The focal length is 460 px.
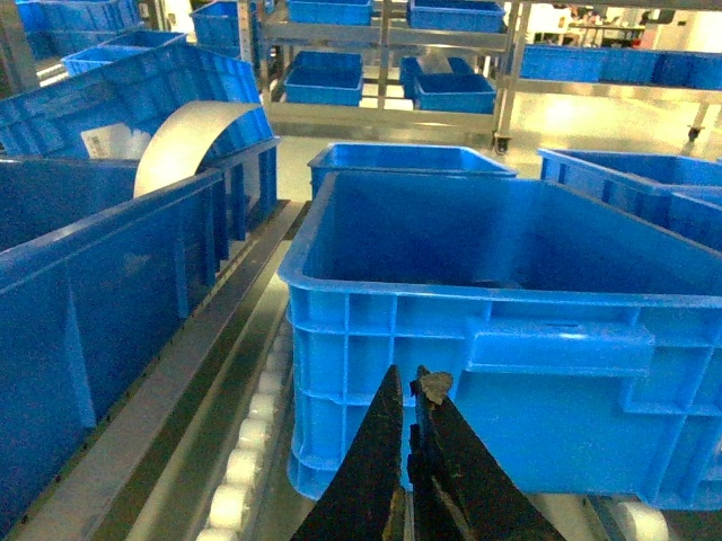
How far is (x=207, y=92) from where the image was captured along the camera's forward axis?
682 mm

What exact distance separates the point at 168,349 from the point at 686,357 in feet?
1.52

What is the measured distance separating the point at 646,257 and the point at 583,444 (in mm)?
211

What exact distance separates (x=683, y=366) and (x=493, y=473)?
265mm

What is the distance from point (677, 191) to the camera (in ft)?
2.02

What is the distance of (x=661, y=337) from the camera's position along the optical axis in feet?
0.86

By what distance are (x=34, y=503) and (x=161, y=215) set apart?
263mm

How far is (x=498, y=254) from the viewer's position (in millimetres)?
681

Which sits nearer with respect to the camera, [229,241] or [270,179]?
[229,241]

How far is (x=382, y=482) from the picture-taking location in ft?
0.22

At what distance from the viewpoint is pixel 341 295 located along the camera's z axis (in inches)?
9.81

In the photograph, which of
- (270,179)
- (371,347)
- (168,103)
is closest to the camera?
(371,347)

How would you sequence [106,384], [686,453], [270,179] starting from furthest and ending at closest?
[270,179]
[106,384]
[686,453]

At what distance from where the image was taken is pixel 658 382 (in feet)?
0.91

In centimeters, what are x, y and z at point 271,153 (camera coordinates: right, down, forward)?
(-22.4, -27.9, 99.1)

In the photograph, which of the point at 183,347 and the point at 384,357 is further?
the point at 183,347

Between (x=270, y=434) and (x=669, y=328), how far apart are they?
1.015ft

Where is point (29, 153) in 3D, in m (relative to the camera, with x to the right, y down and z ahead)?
(-0.494, -0.184, 0.647)

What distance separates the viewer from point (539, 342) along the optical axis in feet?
0.81

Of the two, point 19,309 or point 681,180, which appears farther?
point 681,180

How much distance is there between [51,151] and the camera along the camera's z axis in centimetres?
64.8

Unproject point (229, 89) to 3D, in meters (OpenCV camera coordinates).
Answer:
(-0.253, -0.337, 0.793)

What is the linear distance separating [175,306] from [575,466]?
0.43 meters
